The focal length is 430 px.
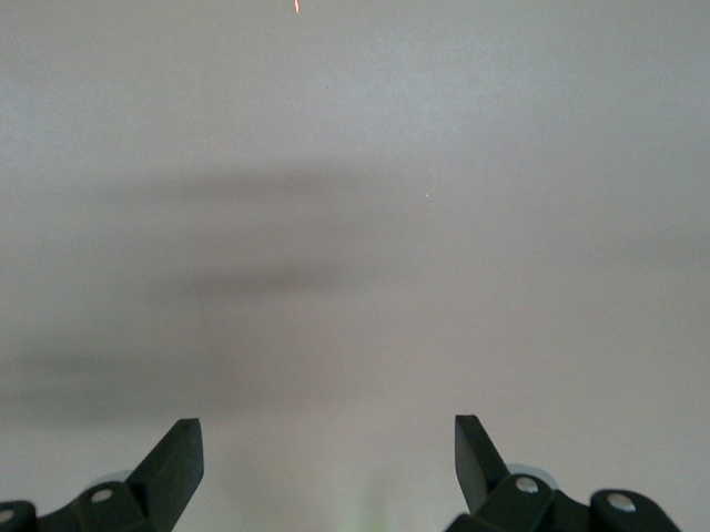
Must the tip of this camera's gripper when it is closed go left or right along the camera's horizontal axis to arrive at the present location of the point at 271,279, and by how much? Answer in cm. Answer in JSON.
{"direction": "left", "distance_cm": 9.0}

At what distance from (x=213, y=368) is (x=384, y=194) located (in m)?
0.300

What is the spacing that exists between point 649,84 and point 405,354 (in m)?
0.399

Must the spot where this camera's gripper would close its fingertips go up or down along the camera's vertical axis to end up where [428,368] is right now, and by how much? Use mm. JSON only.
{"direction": "down", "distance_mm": 67}

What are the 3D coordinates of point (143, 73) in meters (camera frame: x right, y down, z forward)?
(-0.218, -0.198, 0.434)

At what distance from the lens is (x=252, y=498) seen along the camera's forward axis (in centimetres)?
59.3

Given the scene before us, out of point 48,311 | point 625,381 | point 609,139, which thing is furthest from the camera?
point 625,381

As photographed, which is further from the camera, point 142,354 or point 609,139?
point 142,354

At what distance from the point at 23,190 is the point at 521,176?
0.547 metres

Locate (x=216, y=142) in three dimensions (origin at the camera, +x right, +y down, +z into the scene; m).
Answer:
(-0.150, -0.134, 0.455)

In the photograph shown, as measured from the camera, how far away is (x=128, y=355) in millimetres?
525

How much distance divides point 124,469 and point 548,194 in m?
0.642

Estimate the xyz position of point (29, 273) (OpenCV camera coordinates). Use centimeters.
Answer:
(-38.0, 0.6, 49.2)

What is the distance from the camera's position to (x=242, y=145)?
45.7 cm

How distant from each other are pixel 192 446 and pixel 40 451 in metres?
0.588

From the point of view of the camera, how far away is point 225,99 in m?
0.443

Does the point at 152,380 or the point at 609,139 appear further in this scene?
the point at 152,380

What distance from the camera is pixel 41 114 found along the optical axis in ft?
1.454

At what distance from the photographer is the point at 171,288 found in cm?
50.2

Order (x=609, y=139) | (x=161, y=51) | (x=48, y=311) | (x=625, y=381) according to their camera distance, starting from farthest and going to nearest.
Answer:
(x=625, y=381), (x=48, y=311), (x=609, y=139), (x=161, y=51)

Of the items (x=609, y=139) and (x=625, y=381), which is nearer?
(x=609, y=139)

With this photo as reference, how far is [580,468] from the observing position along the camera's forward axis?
590 mm

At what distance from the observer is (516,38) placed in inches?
17.01

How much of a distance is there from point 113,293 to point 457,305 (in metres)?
0.407

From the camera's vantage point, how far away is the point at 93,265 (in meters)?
0.492

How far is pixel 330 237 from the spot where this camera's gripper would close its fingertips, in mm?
338

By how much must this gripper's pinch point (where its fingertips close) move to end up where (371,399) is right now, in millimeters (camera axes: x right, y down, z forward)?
(28, 110, 387)
